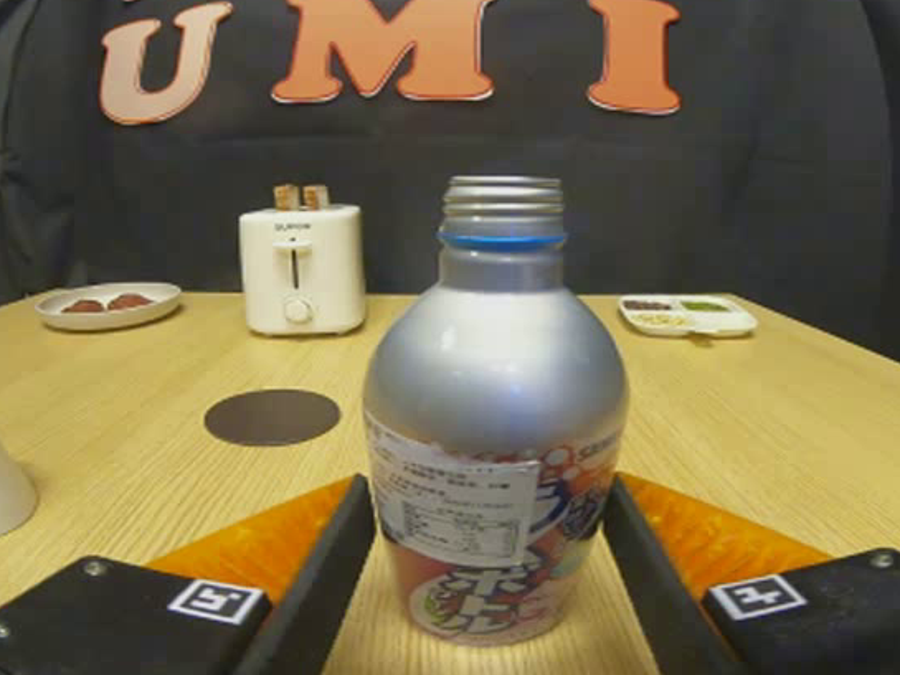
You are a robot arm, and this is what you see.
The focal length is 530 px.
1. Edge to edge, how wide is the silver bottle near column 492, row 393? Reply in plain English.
From the image, the width of the silver bottle near column 492, row 393 is estimated at 63mm.
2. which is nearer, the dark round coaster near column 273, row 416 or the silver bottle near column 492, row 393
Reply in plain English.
Between the silver bottle near column 492, row 393 and the dark round coaster near column 273, row 416, the nearer to the camera turns out to be the silver bottle.
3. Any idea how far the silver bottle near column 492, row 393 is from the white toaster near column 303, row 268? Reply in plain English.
Going straight from the silver bottle near column 492, row 393 to the white toaster near column 303, row 268 covers 488mm.
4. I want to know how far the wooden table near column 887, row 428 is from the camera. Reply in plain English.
In camera coordinates, the wooden table near column 887, row 428 has a depth of 295mm.
